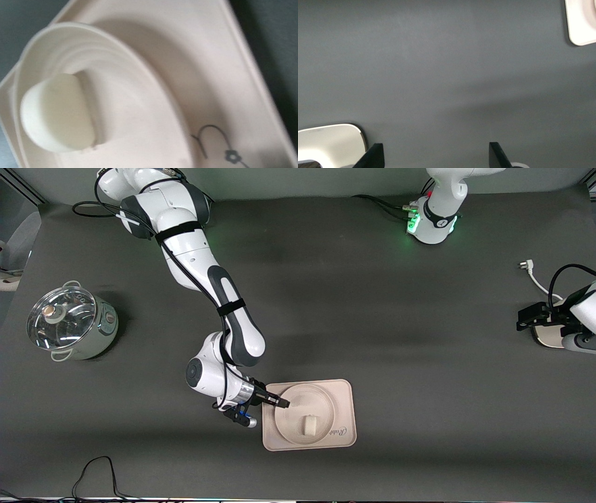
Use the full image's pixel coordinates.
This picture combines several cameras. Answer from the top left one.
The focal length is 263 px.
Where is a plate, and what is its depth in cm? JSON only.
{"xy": [144, 146], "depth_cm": 19.9}
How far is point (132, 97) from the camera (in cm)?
19.4
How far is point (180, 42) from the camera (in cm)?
16.2
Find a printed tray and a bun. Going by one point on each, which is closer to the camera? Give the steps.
Printed tray: at (231, 92), depth ~ 15.2 cm
Bun: at (56, 112), depth ~ 19.4 cm
Depths: 15.2 < 19.4
Closer to the camera: printed tray
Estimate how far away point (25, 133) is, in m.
0.25
